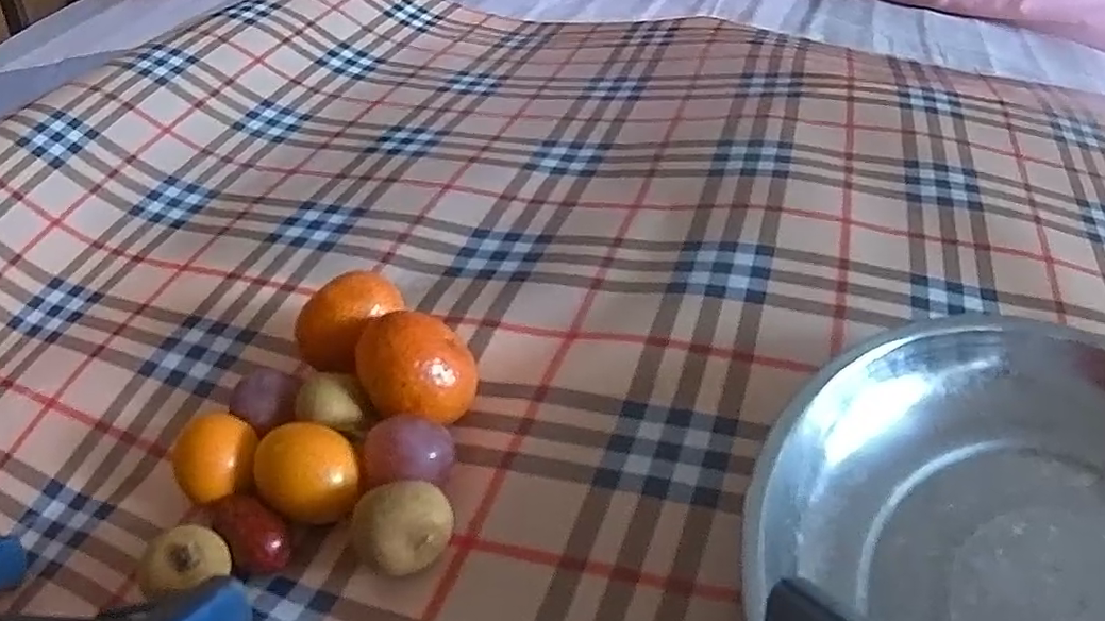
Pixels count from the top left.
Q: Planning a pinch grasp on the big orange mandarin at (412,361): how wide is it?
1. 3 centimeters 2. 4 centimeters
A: 2. 4 centimeters
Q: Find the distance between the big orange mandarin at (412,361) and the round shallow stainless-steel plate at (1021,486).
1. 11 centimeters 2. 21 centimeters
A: 2. 21 centimeters
